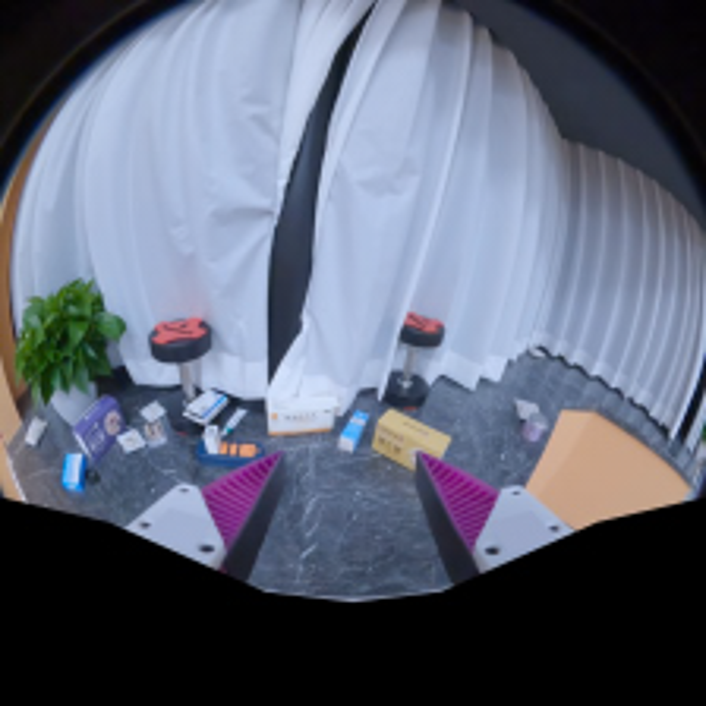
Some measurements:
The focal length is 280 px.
Please tell me whether the yellow box at (x=411, y=439) or the surface at (x=300, y=575) is farther from the camera. -> the yellow box at (x=411, y=439)
What's the range from the camera to the surface at (x=367, y=133)? -> ~421 mm
What's the distance from my viewpoint to the cluttered table at (x=348, y=543)? -> ~427 mm
Tell which is farther away: the surface at (x=401, y=319) or the stool at (x=181, y=348). -> the surface at (x=401, y=319)
Tell me the distance from the viewpoint to the dark marbled counter at (x=348, y=505). -> ~512 mm
Which is nearer to us in this shot, the surface at (x=118, y=345) or the surface at (x=509, y=505)? -> the surface at (x=509, y=505)
what is distance of the surface at (x=307, y=304) to the camera -> ~634 mm
How far does the surface at (x=174, y=360) lie from the point of view of this shot? -> ~504 mm
